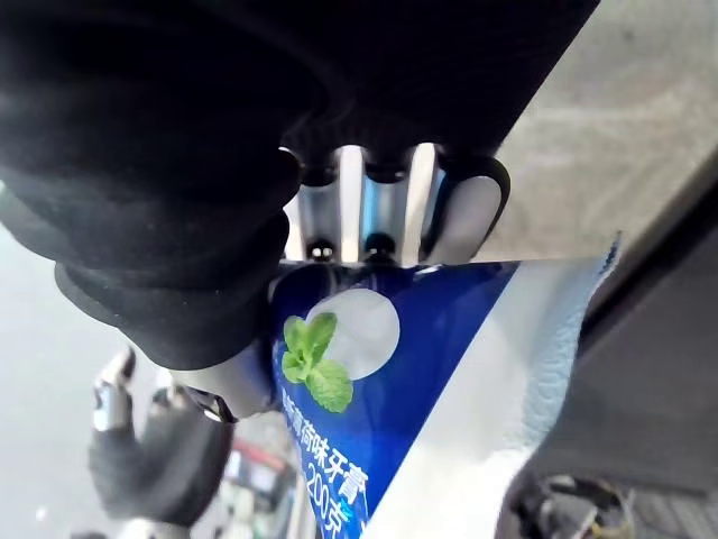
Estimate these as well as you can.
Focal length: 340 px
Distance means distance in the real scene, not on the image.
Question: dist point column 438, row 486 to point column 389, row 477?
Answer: 0.9 centimetres

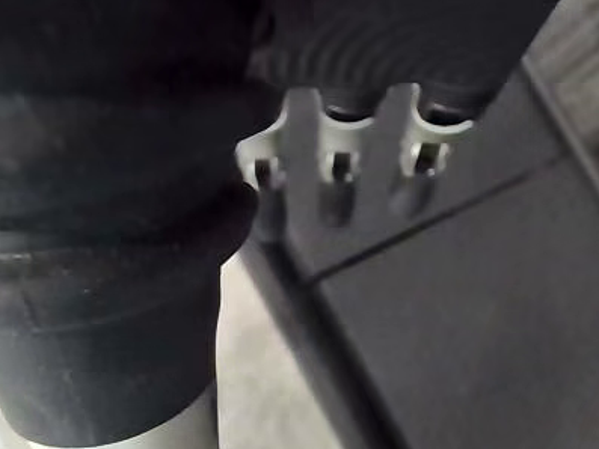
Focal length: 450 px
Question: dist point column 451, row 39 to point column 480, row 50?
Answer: 0.9 centimetres

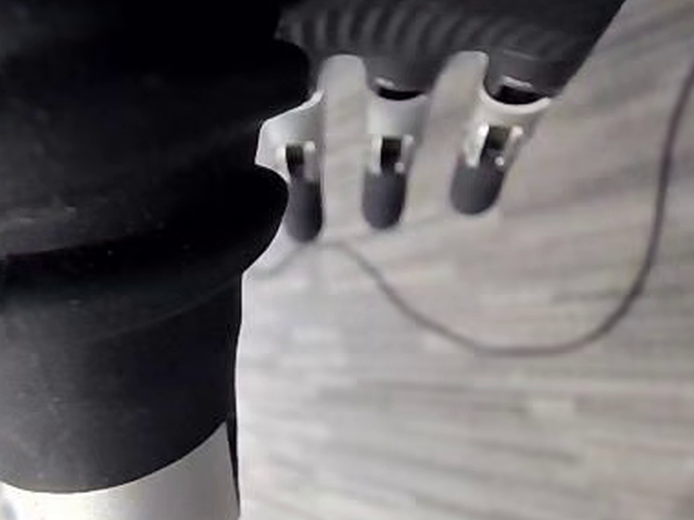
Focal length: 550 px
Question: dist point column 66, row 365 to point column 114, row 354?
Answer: 0.5 centimetres

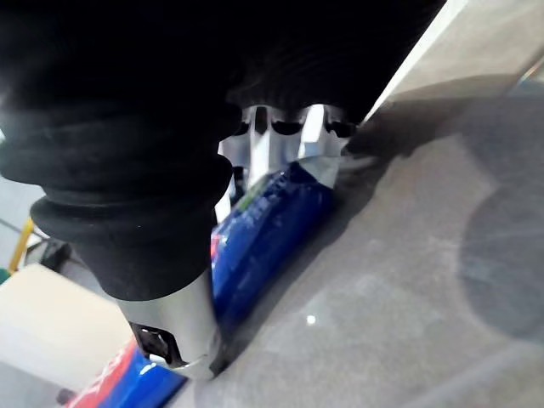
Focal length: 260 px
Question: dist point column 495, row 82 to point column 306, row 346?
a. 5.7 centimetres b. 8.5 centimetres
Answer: b

